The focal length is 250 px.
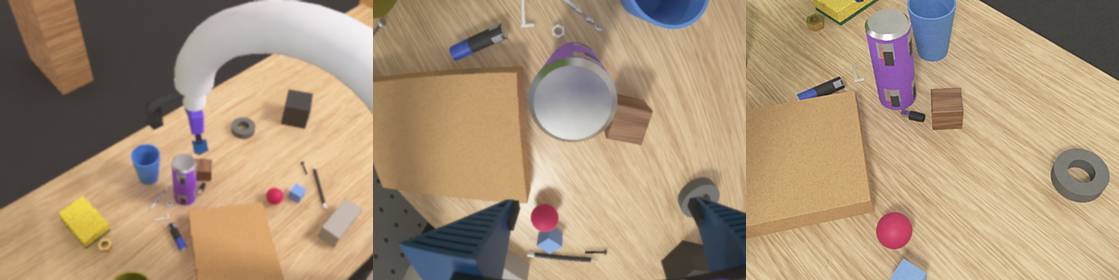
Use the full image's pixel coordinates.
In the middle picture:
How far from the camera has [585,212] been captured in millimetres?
352

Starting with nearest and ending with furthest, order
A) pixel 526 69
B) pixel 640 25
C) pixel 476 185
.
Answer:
1. pixel 640 25
2. pixel 526 69
3. pixel 476 185

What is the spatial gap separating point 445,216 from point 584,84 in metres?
0.360

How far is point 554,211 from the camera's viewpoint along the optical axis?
0.327 m

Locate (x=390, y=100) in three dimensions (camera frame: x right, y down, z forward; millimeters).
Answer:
(-211, -48, 254)

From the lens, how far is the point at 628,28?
0.236 meters

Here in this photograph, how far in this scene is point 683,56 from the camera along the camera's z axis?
0.243 metres

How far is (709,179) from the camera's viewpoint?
311 millimetres

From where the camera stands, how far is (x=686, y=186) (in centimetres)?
31.7

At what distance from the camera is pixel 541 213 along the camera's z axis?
319mm

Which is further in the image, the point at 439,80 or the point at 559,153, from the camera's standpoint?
the point at 559,153

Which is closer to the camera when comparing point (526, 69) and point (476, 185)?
point (526, 69)

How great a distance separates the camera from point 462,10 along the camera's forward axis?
9.27 inches

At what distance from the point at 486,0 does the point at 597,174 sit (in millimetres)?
253

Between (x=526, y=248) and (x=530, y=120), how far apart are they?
0.789 feet

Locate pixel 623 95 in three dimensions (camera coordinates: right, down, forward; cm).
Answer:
(7.2, -5.0, 26.7)

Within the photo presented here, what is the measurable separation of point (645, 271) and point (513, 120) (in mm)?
394
